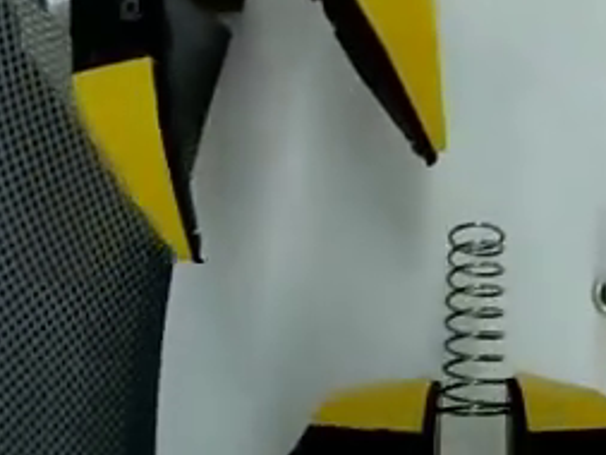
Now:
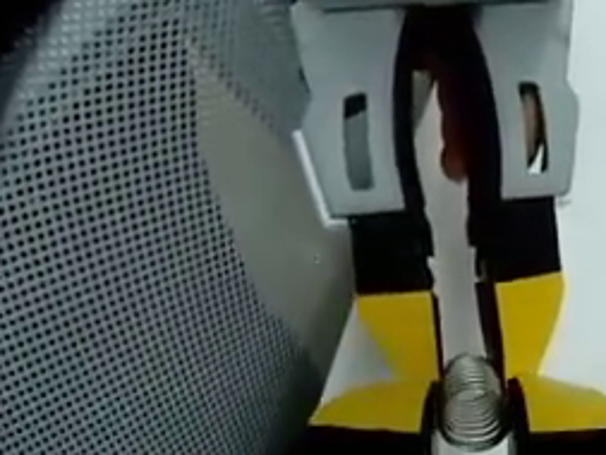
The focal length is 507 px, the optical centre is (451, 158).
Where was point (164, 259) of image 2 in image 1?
out of view
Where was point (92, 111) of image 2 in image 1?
out of view
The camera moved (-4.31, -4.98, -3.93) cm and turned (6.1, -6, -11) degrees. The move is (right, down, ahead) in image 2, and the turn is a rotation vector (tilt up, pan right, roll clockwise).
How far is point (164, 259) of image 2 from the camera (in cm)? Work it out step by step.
In image 1: out of view, so can't triangulate
Depth ≈ 17.0 cm
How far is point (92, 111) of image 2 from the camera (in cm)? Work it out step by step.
In image 1: out of view, so can't triangulate
Depth ≈ 13.8 cm
